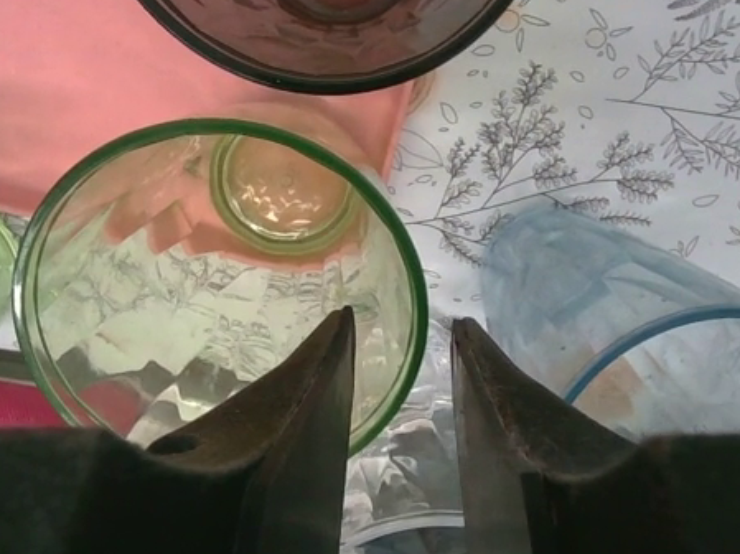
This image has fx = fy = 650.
<question>left or right of the gripper, the tray seen at (14, 37)?</question>
<answer>left</answer>
<question>How much more forward travel do the fingers need to be level with the tray seen at (14, 37)? I need it in cm.</question>
<answer>13.1 cm</answer>
